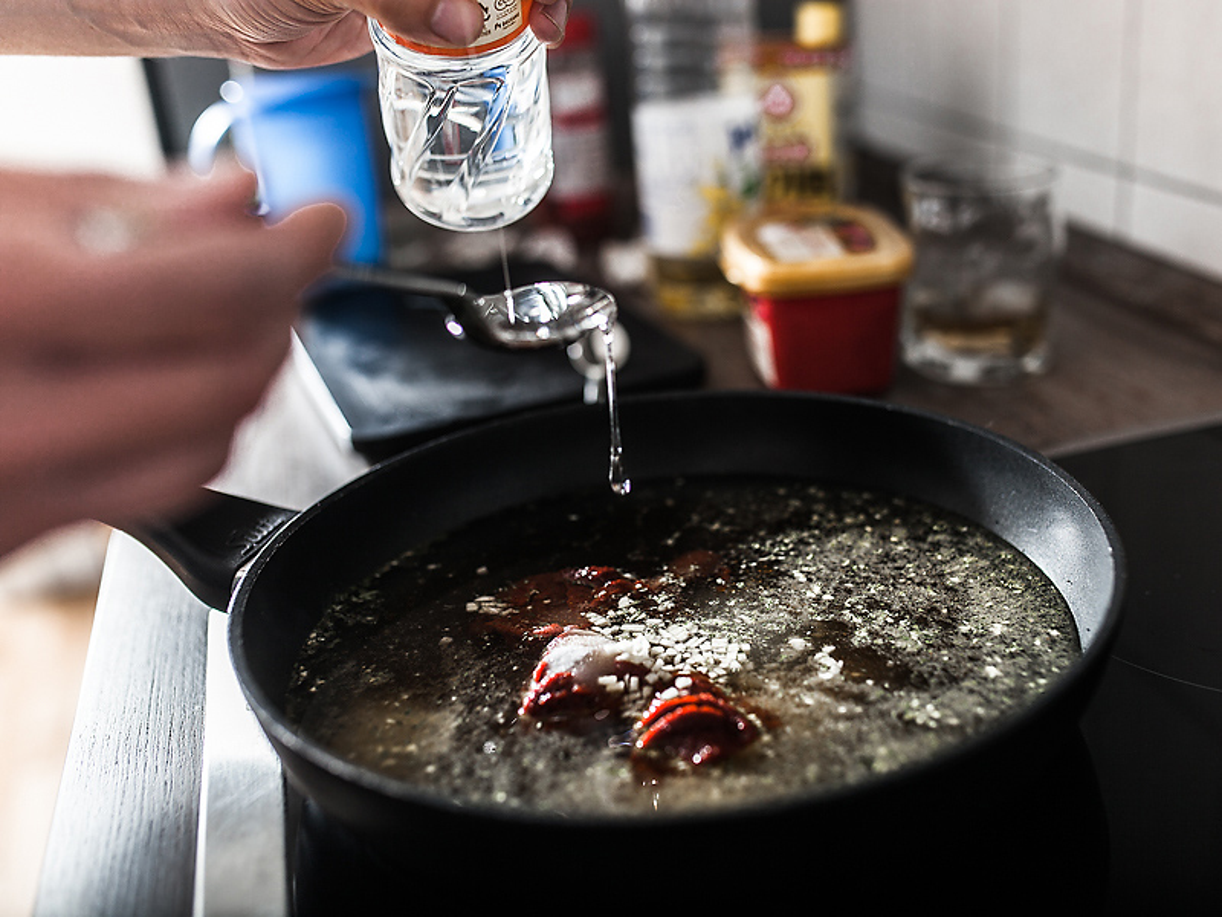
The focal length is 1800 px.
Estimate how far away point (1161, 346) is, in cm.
84.5
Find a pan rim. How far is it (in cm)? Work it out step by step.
Location: (718, 813)
Edge pixels: (235, 667), (1121, 618)
Size in the image = √((1121 - 235)² + (667 - 618)²) = 887 px
Real size ≈ 23.6 cm
Depth = focal length · real size / size in the image = 1800 · 23.6 / 887 = 47.9 cm
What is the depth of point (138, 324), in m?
0.442
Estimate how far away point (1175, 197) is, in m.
0.852
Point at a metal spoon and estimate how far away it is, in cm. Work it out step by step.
Location: (504, 311)
Edge pixels: (333, 274), (611, 323)
Size in the image = √((611 - 333)² + (323 - 274)²) = 282 px
Real size ≈ 10.5 cm
Depth = focal length · real size / size in the image = 1800 · 10.5 / 282 = 67.0 cm
